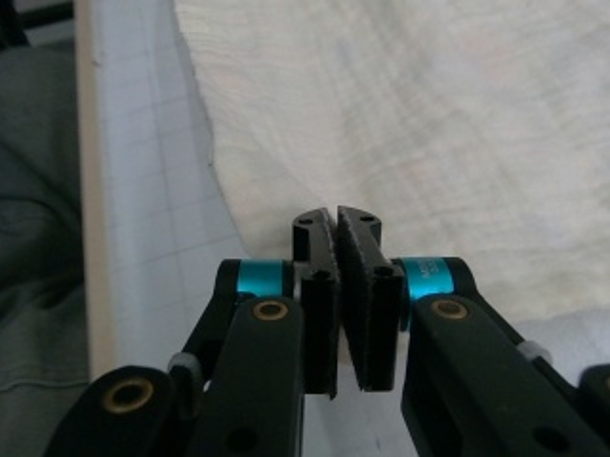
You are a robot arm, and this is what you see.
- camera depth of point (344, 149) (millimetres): 169
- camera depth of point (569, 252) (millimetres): 141
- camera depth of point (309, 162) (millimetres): 167
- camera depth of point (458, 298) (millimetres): 74
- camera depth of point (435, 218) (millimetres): 151
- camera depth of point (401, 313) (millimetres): 81
